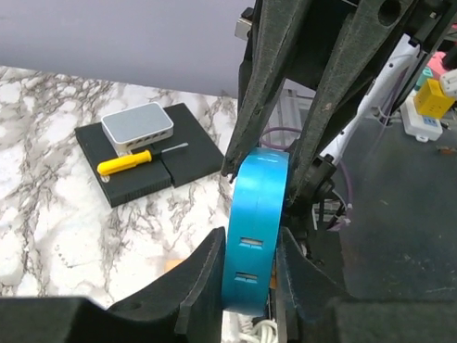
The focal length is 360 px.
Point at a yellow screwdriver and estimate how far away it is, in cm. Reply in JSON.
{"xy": [108, 167], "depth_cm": 55.5}
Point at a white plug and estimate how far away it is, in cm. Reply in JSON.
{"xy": [456, 81], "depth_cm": 78.1}
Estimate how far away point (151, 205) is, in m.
0.58
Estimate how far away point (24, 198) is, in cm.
53.6
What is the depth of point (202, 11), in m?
0.66
